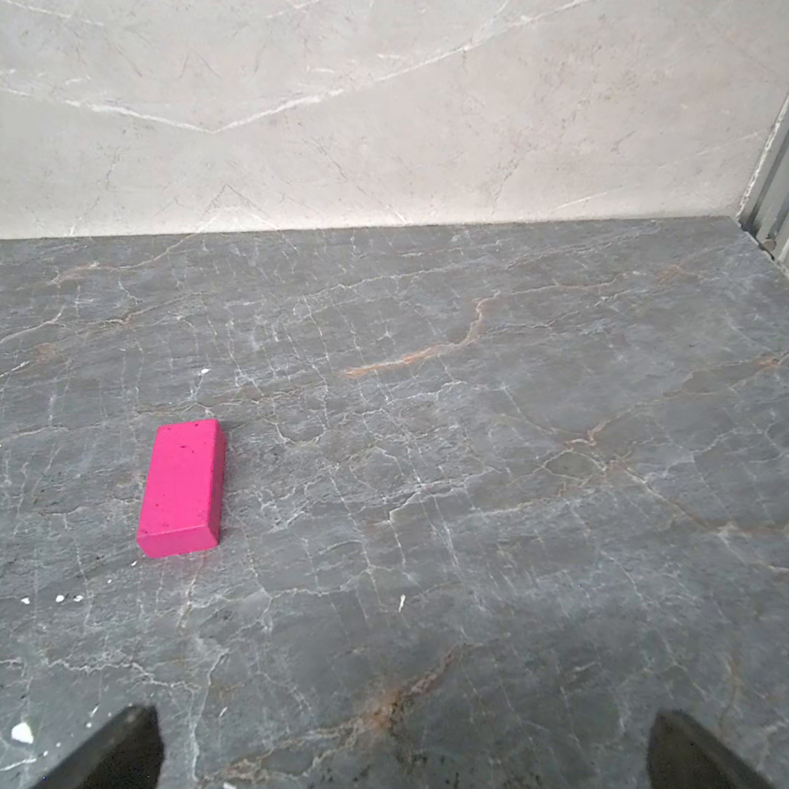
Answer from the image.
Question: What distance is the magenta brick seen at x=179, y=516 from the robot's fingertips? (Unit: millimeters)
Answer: 148

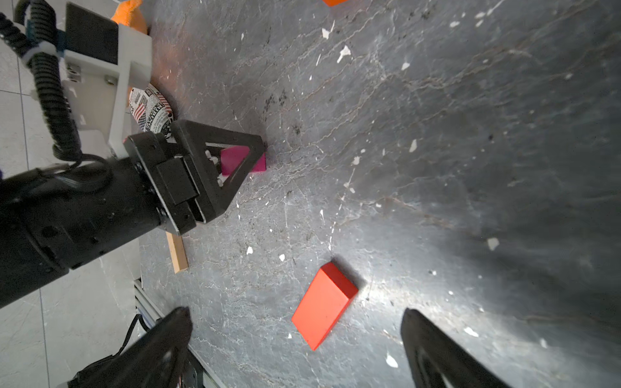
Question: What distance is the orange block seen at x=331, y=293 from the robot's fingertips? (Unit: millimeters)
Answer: 70

